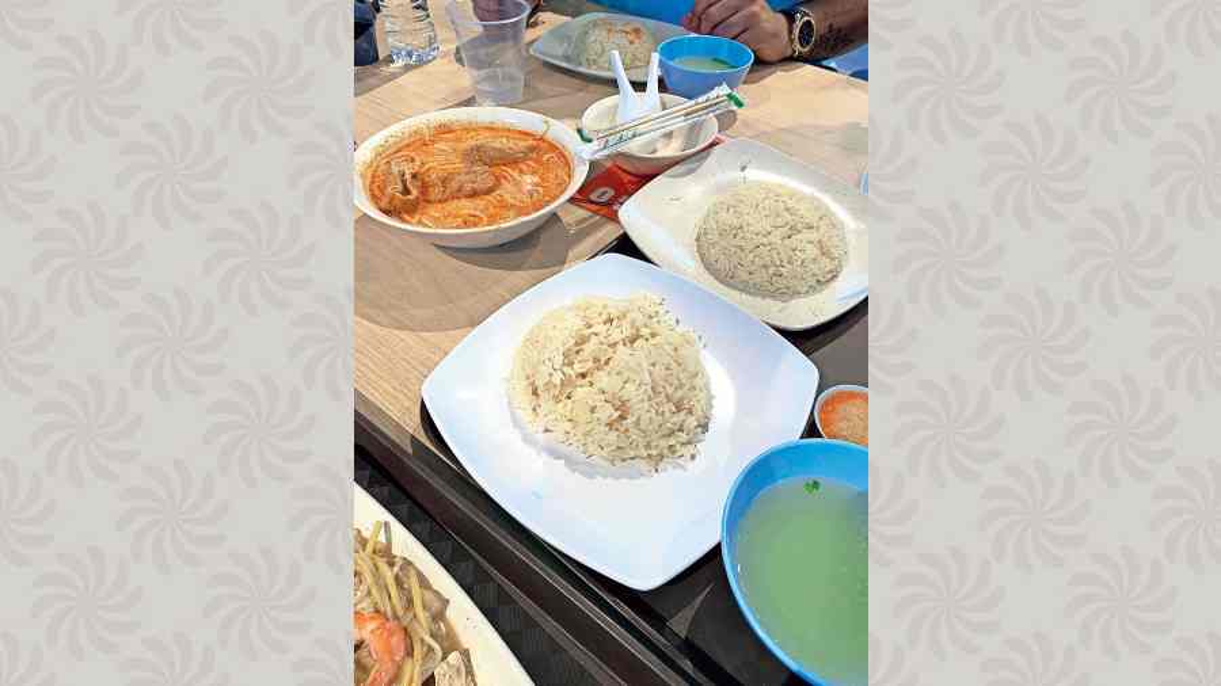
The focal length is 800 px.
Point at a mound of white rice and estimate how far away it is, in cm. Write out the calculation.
Pixel: (615, 380)
Edges: (517, 353), (710, 407)
Apparent size = sqrt((710 - 517)^2 + (407 - 353)^2) = 200 px
Real size: about 14.4 cm
Distance = focal length * real size / apparent size = 800 * 14.4 / 200 = 57.6 cm
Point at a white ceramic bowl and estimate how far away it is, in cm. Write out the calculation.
Pixel: (490, 118)
Edges: (357, 183), (588, 162)
Apparent size = sqrt((588 - 357)^2 + (183 - 162)^2) = 232 px
Real size: about 21.9 cm
Distance = focal length * real size / apparent size = 800 * 21.9 / 232 = 75.5 cm
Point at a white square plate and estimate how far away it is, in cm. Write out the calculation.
Pixel: (605, 499)
Edges: (445, 439), (809, 412)
Apparent size = sqrt((809 - 445)^2 + (439 - 412)^2) = 365 px
Real size: about 25.1 cm
Distance = focal length * real size / apparent size = 800 * 25.1 / 365 = 55.0 cm
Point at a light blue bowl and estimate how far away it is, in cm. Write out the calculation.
Pixel: (699, 77)
Edges: (661, 67), (753, 60)
Apparent size = sqrt((753 - 661)^2 + (67 - 60)^2) = 92 px
Real size: about 10.3 cm
Distance = focal length * real size / apparent size = 800 * 10.3 / 92 = 89.6 cm
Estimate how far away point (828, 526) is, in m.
0.47
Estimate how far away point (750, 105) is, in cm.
90.5
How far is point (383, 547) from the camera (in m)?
0.53
